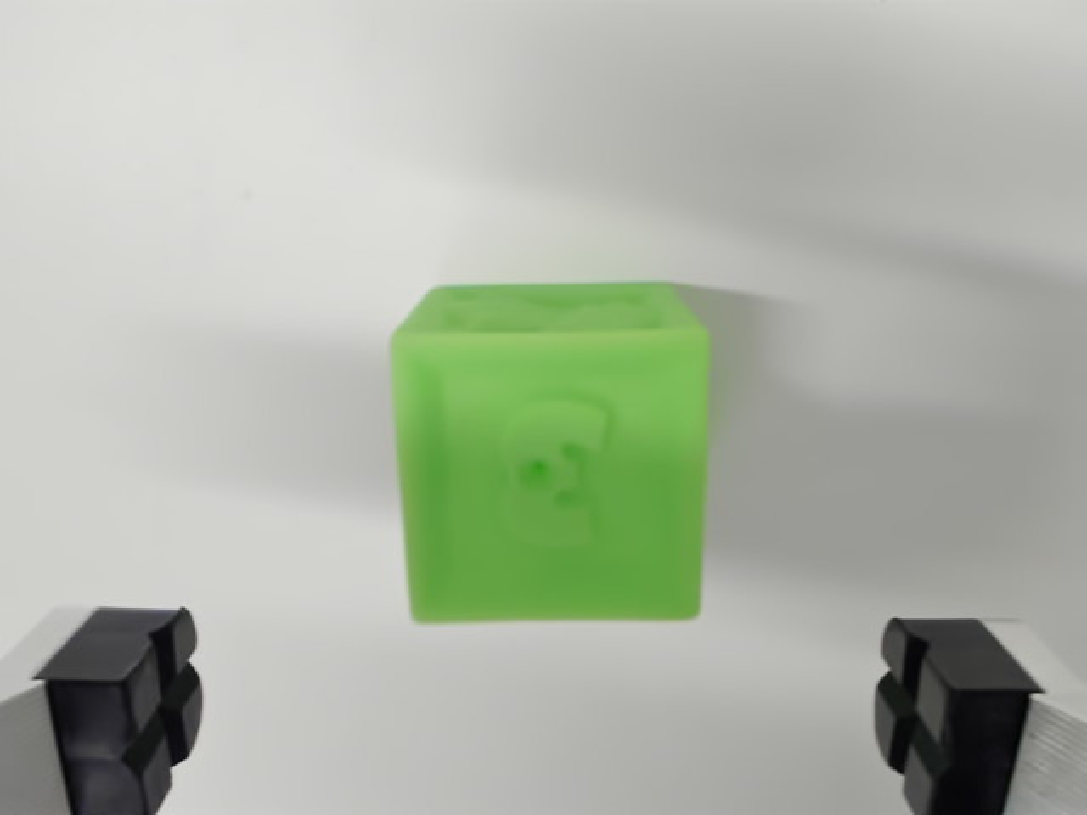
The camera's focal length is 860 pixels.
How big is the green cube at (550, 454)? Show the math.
Real size ≈ 6.9 cm
Opposite edges: (549, 286), (552, 619)
Size in the image = √((552 − 549)² + (619 − 286)²) = 333 px
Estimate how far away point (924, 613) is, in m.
0.213
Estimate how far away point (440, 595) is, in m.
0.151
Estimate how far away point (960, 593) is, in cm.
21.1
